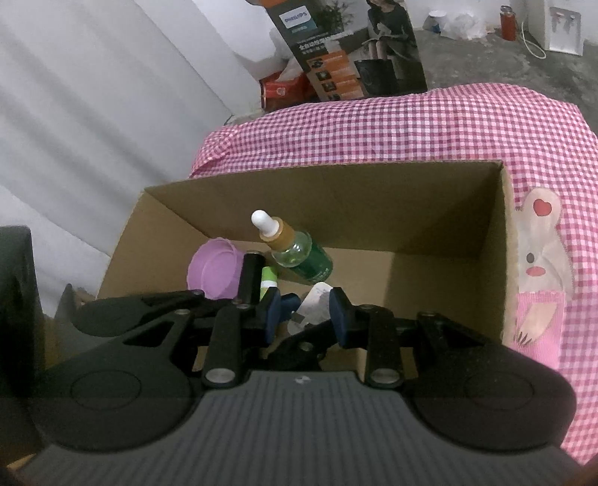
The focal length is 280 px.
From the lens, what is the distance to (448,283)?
203mm

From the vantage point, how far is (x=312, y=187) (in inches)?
7.34

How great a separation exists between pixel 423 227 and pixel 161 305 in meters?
0.190

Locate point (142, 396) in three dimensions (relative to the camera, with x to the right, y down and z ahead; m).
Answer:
(-0.033, 0.035, 0.043)

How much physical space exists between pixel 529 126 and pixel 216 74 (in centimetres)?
136.7

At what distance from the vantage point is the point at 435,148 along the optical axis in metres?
0.256

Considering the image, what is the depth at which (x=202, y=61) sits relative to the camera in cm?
113.8

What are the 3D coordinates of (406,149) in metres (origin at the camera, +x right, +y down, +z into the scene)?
(0.110, -0.083, 0.272)

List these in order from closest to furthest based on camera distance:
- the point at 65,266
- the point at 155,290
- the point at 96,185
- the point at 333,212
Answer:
the point at 333,212, the point at 155,290, the point at 65,266, the point at 96,185

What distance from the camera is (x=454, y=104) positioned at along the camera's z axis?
0.262 meters

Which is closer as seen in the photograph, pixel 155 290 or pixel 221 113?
pixel 155 290

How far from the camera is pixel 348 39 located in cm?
80.0

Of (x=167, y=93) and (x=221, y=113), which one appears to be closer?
(x=167, y=93)

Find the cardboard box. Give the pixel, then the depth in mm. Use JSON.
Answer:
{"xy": [374, 209], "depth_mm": 188}

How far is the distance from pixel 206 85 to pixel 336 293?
4.920 ft

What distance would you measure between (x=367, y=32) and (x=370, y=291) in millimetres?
907

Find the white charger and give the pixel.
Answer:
(314, 299)

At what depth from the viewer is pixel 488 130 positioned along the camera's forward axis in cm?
23.1

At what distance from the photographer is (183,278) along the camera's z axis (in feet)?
1.045
